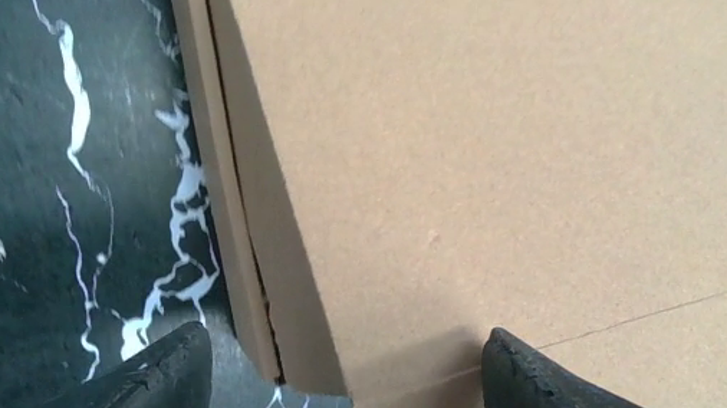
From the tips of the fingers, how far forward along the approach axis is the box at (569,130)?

The box at (569,130) is 64 mm ahead.

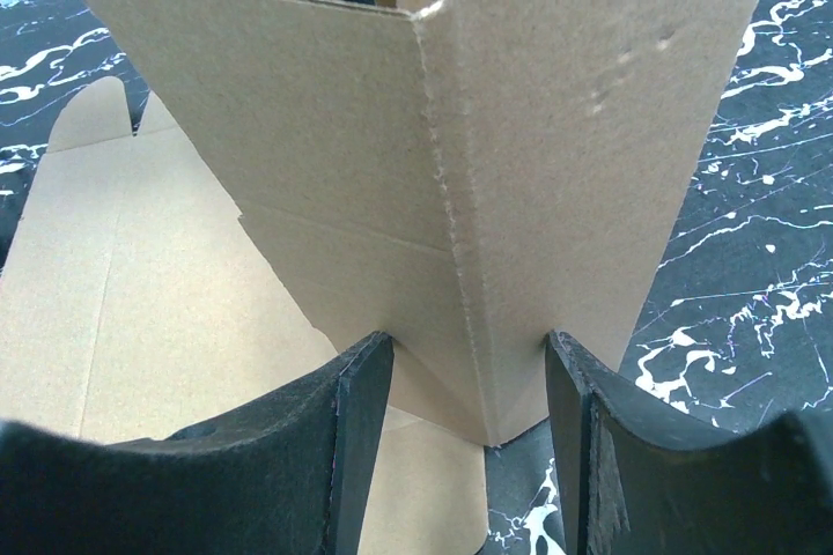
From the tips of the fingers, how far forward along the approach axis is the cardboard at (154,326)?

The cardboard at (154,326) is 67 mm ahead.

